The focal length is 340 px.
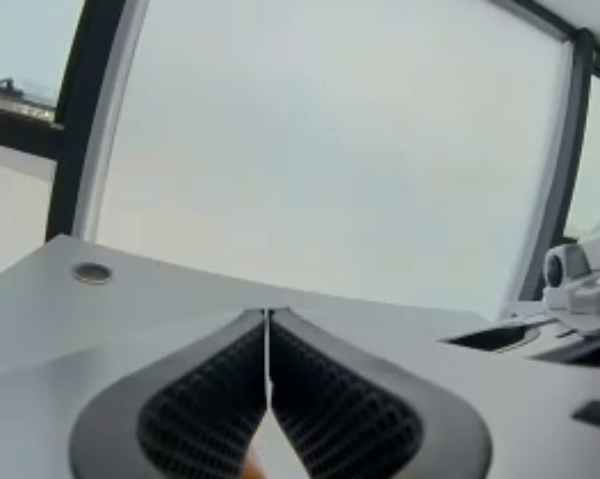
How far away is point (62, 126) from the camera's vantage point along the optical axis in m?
0.732

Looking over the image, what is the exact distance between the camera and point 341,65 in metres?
0.930

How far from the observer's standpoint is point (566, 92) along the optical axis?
45.20 inches

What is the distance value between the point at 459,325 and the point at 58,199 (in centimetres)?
100.1

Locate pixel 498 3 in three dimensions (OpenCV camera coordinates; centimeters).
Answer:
(76.7, -81.5, 98.0)

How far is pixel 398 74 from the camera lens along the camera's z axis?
38.63 inches

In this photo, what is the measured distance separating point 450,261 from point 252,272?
2.340ft

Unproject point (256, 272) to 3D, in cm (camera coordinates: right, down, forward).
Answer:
(-13.1, 10.4, 107.5)

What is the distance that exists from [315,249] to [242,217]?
252mm

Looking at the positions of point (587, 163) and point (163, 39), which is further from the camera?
point (587, 163)

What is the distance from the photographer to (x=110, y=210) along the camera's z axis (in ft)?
3.022

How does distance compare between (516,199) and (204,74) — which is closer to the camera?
(204,74)

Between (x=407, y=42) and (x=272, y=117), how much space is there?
512 millimetres

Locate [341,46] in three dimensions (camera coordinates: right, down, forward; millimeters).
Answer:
(134, -567, 912)

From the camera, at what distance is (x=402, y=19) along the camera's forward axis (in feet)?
3.047

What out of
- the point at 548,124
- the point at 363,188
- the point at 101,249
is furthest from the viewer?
the point at 548,124

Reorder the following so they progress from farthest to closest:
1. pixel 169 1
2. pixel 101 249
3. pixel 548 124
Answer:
1. pixel 548 124
2. pixel 169 1
3. pixel 101 249

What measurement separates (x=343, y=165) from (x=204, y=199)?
1.413 feet

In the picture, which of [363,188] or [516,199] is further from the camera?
[516,199]

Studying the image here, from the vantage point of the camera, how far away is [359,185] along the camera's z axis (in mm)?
1065

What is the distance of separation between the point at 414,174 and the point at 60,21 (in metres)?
1.278

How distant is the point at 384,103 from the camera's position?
1001 millimetres

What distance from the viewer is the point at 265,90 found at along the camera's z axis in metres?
0.904
